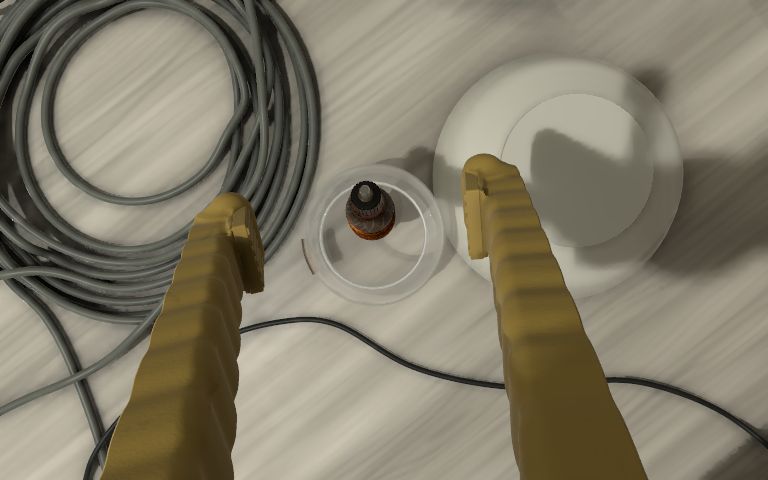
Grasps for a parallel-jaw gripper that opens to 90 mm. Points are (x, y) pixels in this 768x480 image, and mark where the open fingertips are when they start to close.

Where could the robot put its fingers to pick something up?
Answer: [[328, 211], [406, 206]]

